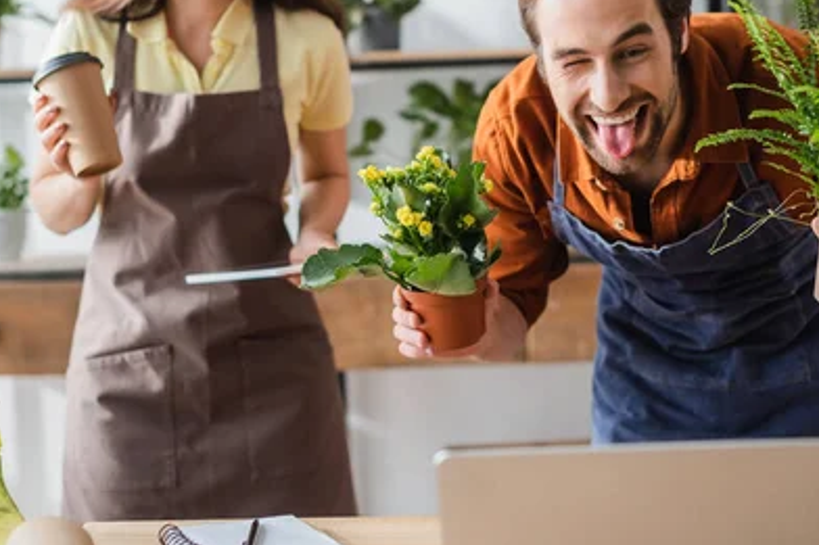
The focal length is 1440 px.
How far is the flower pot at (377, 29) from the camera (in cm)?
339.3
